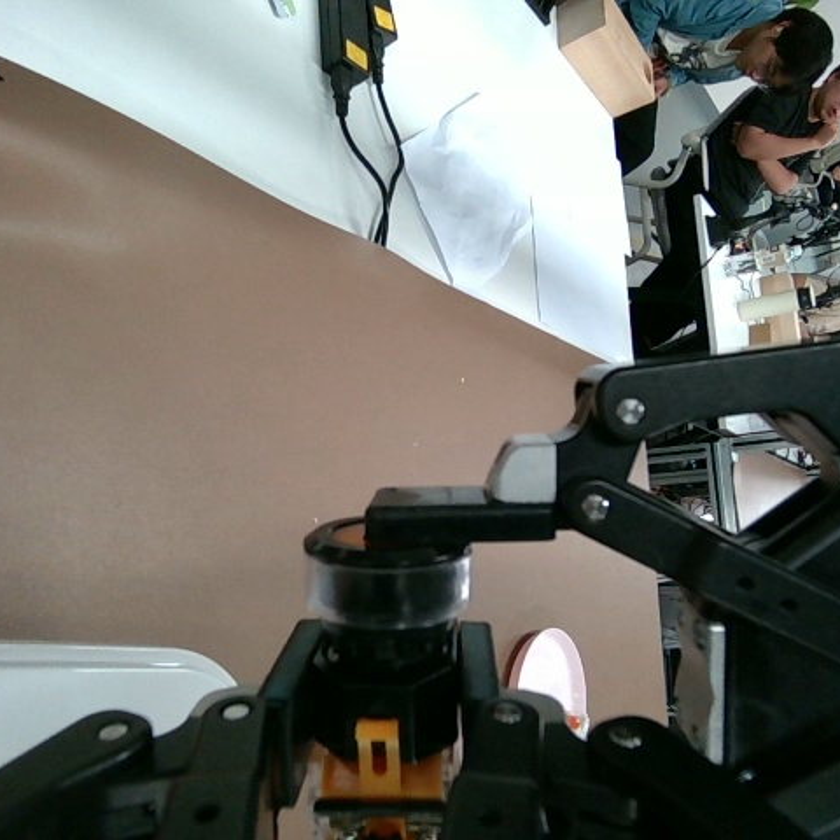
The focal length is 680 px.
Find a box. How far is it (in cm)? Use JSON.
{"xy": [599, 44], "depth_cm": 119.7}
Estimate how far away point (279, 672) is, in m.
0.135
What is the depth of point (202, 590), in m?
0.492
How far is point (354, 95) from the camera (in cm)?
71.8
